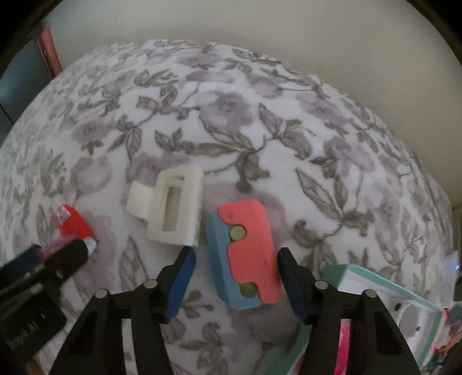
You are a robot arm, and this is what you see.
- Which direction, right or left, would the pink-and-blue eraser need to go to end up on the other side of the white hair clip as seen by the camera?
- Left.
- The white hair clip is not as close as the pink-and-blue eraser to which side edge of the photo, left or right?
- Right.
